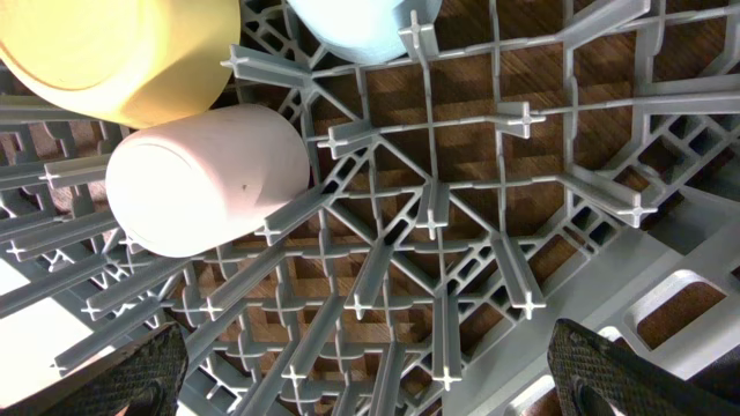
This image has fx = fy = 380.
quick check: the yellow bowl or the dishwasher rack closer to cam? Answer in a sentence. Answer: Of the two, the yellow bowl and the dishwasher rack, the one nearest the camera is the yellow bowl.
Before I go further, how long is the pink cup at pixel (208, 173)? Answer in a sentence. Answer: The longest measurement of the pink cup at pixel (208, 173) is around 4.0 in.
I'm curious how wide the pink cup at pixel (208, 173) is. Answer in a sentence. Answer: The breadth of the pink cup at pixel (208, 173) is about 2.3 in.
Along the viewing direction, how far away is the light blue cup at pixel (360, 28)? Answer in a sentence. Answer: The scene depth at the light blue cup at pixel (360, 28) is 6.1 in.
